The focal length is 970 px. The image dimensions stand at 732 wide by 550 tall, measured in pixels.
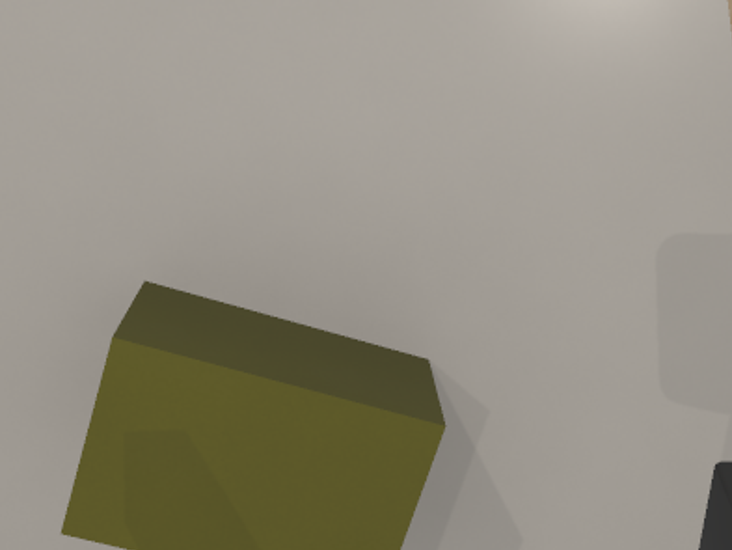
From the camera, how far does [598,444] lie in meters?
0.190

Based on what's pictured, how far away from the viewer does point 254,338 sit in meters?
0.167

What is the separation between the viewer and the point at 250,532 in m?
0.162

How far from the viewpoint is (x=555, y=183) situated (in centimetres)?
17.4

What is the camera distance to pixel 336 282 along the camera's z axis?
0.178 m

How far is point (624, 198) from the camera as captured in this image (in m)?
0.175

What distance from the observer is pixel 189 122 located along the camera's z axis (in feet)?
0.552

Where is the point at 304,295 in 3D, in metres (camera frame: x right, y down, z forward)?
(-0.011, 0.004, 0.179)

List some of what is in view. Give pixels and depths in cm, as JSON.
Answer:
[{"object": "block", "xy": [256, 446], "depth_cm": 15.7}]

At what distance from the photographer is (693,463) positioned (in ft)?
0.632
